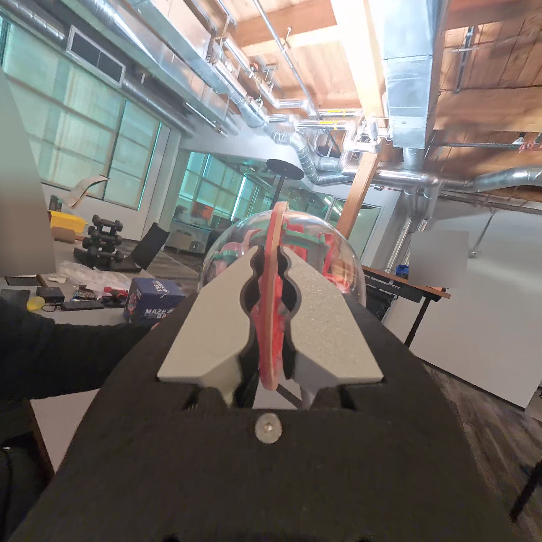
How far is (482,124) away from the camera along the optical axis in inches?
96.26

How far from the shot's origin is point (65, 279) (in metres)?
1.103

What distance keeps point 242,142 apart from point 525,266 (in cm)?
508.1

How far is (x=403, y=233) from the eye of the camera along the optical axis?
4201 mm

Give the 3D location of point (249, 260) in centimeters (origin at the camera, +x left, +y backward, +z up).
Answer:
(1.1, -11.6, 0.6)

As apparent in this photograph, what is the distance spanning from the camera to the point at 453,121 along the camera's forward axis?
2.562m

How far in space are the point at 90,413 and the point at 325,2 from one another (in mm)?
3302

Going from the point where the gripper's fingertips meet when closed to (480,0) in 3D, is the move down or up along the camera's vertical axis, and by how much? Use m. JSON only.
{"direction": "up", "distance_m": 1.777}

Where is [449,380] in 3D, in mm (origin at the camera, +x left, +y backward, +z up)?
(-2898, -3697, -1783)

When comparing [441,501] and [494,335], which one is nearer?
[441,501]

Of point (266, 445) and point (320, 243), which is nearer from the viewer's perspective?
point (266, 445)

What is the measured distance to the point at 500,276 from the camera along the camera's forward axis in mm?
3666

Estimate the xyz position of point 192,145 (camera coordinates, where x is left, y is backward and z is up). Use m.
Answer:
(1.717, -4.985, 2.751)

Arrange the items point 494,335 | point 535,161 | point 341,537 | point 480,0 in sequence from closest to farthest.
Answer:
point 341,537, point 480,0, point 535,161, point 494,335

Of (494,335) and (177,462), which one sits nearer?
(177,462)

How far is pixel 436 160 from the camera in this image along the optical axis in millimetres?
3560

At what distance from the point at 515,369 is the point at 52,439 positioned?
5.340 meters

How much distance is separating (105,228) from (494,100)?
19.066 feet

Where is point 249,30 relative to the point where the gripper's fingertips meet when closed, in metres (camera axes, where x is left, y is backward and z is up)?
(0.241, -2.452, 2.738)

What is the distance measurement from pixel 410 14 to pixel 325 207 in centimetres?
351.8

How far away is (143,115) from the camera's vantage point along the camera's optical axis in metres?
4.818

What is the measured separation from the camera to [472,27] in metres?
1.925

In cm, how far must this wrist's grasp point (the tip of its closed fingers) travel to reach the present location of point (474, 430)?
362.2

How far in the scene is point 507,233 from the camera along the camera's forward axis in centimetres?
365.8

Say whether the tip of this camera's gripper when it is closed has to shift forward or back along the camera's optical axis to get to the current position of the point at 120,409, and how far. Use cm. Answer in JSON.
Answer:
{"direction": "back", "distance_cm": 9.7}

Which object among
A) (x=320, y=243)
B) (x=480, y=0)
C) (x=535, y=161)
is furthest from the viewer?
(x=535, y=161)

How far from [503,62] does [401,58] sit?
1557 millimetres
